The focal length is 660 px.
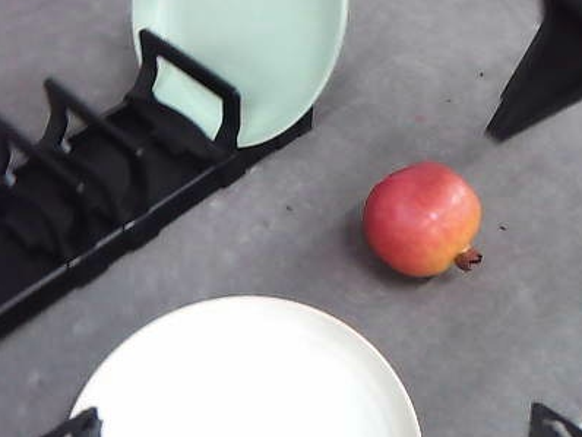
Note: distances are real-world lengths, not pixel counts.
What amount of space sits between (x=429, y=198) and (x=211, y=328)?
0.169 metres

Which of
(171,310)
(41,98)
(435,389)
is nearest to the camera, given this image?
(435,389)

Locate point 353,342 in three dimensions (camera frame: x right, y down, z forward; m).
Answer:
(0.040, 0.080, 0.421)

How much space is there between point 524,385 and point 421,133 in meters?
0.243

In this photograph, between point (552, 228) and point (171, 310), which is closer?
point (171, 310)

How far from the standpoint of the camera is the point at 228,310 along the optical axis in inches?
17.07

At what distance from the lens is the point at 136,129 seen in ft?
1.818

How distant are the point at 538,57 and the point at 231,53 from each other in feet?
0.896

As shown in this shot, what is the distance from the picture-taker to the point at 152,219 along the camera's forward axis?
0.493m

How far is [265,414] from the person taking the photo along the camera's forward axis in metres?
0.409

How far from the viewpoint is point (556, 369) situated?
440 mm

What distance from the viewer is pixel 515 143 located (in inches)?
22.85

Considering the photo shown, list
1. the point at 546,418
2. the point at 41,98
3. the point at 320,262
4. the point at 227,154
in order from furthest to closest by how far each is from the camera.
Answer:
the point at 41,98, the point at 227,154, the point at 320,262, the point at 546,418

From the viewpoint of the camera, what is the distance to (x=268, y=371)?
0.426 metres

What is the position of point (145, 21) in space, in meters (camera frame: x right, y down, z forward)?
(-0.120, -0.162, 0.569)

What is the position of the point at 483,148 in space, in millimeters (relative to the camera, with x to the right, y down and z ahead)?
(167, -61, 576)

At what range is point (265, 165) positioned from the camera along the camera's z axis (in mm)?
553

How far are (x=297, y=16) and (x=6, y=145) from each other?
0.231 meters

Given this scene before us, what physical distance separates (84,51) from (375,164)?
0.292m

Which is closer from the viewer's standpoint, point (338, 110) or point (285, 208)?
point (285, 208)

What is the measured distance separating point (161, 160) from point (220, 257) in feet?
0.328

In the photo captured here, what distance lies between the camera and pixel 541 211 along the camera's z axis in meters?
0.531

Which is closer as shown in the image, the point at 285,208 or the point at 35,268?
the point at 35,268
